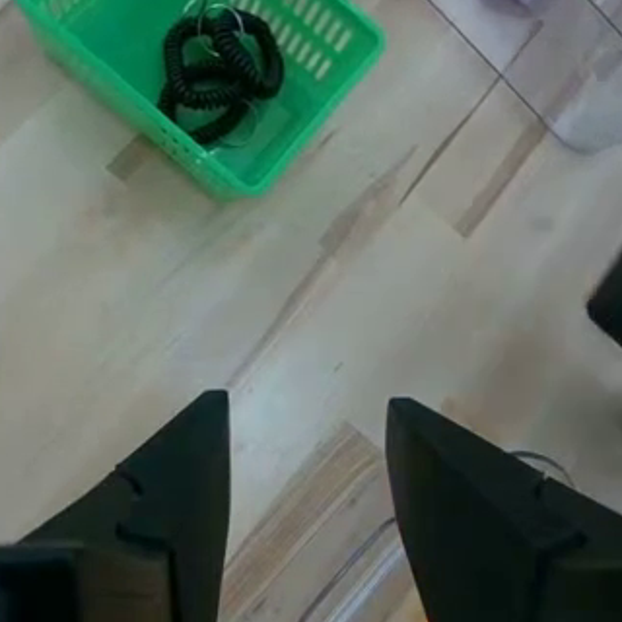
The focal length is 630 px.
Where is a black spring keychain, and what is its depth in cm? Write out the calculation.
Location: (212, 84)
Opposite edges: (176, 23), (251, 110)
Apparent span = √((251 - 176)² + (110 - 23)²) = 115 px
True span ≈ 6.0 cm
Depth = focal length · true span / apparent span = 630 · 6.0 / 115 = 32.9 cm
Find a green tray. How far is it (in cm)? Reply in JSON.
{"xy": [102, 4], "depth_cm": 34.6}
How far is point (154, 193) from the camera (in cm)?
35.5
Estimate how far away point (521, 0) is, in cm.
40.8
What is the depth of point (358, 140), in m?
0.383
